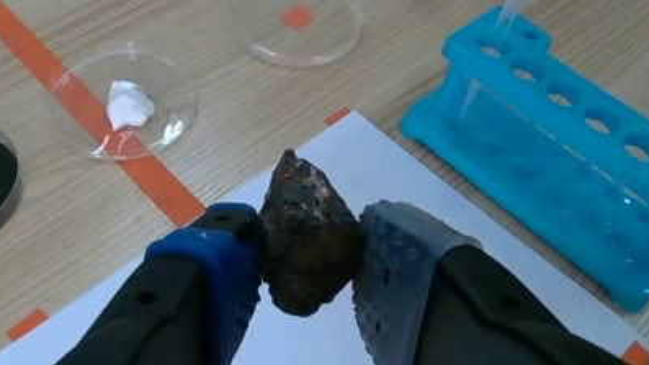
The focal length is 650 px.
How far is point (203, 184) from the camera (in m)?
0.357
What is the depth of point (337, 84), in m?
0.404
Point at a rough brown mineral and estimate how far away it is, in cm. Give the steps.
Location: (313, 234)
Edges: (264, 233), (362, 233)
Size in the image = 362 - 264 = 98 px
Physical size ≈ 2.2 cm
Distance = focal length * physical size / size in the image = 650 * 2.2 / 98 = 14.6 cm
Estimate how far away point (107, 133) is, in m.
0.371
